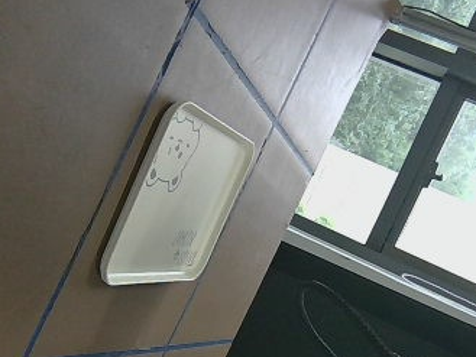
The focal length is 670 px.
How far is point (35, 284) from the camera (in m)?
0.626
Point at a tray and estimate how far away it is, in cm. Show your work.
Position in the image: (197, 164)
Endpoints: (144, 282), (216, 119)
Size in the image = √((216 − 144)² + (282 − 119)²) = 178 px
Real size ≈ 22.3 cm
Depth = focal length × real size / size in the image = 670 × 22.3 / 178 = 83.9 cm
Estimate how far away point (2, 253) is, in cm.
55.9
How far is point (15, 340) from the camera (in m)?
0.638
